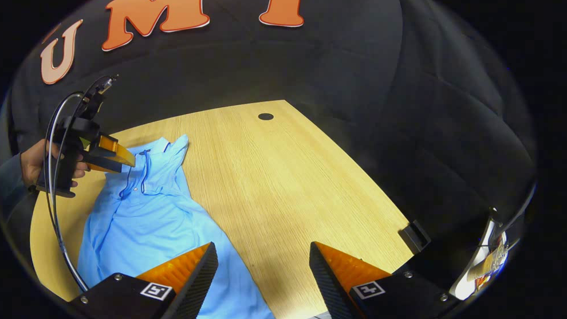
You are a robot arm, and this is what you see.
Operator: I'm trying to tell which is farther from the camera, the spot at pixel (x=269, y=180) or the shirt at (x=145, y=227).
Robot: The spot at pixel (x=269, y=180).
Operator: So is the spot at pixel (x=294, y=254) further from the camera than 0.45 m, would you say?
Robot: No.
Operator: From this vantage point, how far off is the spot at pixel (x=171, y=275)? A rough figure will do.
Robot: 0.07 m.
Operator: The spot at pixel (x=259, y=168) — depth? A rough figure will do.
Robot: 0.39 m.
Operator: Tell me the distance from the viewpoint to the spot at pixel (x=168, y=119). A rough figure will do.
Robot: 0.55 m.
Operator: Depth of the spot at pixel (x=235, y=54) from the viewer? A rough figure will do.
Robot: 0.47 m.
